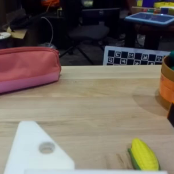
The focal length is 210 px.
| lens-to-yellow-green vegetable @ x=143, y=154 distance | 0.34 metres. |
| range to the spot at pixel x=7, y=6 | 3.40 metres. |
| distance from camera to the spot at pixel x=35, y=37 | 3.23 metres. |
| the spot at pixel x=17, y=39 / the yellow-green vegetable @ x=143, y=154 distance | 3.00 metres. |
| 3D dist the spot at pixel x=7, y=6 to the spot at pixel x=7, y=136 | 3.52 metres. |
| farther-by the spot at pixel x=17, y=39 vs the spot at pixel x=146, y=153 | 2.67 metres. |
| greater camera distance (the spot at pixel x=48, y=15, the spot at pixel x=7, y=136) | The spot at pixel x=48, y=15. |
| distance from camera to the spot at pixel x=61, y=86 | 0.57 metres. |
